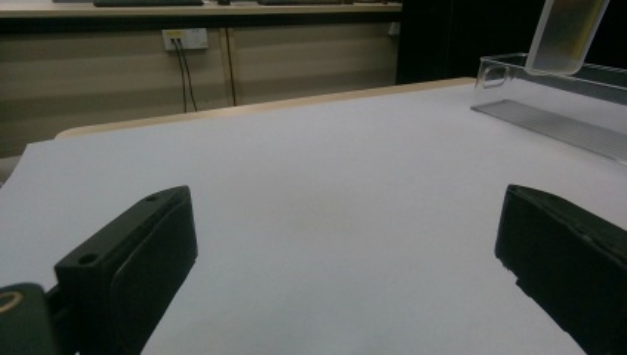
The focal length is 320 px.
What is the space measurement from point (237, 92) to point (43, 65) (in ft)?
2.348

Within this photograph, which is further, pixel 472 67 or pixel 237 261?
pixel 472 67

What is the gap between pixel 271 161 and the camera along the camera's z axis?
32.9 cm

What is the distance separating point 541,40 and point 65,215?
0.515 meters

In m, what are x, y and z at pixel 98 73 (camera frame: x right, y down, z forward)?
(-0.823, -0.398, 1.213)

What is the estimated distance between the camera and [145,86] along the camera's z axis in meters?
1.312

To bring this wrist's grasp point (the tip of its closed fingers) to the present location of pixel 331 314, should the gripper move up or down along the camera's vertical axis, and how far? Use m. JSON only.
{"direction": "down", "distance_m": 0.070}

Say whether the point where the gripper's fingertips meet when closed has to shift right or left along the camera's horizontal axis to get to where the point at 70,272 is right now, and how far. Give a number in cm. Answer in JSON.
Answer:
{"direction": "left", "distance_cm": 5.1}

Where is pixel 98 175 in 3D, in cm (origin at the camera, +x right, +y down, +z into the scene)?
(-20.5, -0.2, 30.2)

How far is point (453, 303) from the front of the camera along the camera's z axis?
0.188 metres

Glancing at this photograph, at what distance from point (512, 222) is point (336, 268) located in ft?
0.459

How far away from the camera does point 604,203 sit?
0.909 feet

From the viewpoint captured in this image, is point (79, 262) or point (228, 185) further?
point (228, 185)

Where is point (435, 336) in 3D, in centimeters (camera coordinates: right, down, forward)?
(6.5, 8.5, 17.0)

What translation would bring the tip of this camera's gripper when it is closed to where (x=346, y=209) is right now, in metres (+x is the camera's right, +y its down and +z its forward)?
(0.017, 0.019, 0.152)

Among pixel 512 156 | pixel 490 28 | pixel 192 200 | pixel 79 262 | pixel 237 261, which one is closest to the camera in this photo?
pixel 79 262

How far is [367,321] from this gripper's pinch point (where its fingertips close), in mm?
99

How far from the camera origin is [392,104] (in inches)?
19.04

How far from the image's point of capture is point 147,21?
1.206m

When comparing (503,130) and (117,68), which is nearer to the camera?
(503,130)

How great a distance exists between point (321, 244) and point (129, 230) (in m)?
0.173

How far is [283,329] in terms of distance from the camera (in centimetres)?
17.3

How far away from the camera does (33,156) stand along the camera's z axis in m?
0.329

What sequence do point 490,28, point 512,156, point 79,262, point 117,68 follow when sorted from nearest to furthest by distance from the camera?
point 79,262 < point 512,156 < point 490,28 < point 117,68

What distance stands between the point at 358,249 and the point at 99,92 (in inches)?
54.79

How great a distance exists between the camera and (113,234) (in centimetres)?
6.4

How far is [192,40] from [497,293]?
4.643 ft
